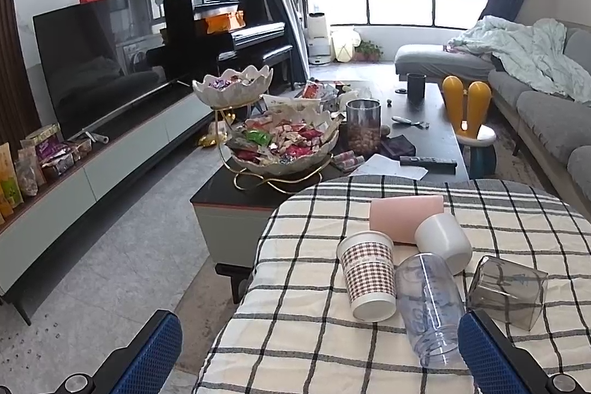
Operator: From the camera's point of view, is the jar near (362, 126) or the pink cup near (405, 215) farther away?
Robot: the jar
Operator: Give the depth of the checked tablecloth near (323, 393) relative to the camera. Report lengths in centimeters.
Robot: 30.5 centimeters
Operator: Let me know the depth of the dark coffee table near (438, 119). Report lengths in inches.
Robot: 45.1 inches
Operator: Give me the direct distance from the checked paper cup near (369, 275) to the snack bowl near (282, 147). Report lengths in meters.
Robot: 0.496 meters
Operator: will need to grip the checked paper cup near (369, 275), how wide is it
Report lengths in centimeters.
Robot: 5.7 centimeters
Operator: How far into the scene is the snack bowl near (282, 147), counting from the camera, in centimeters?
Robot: 77.8 centimeters
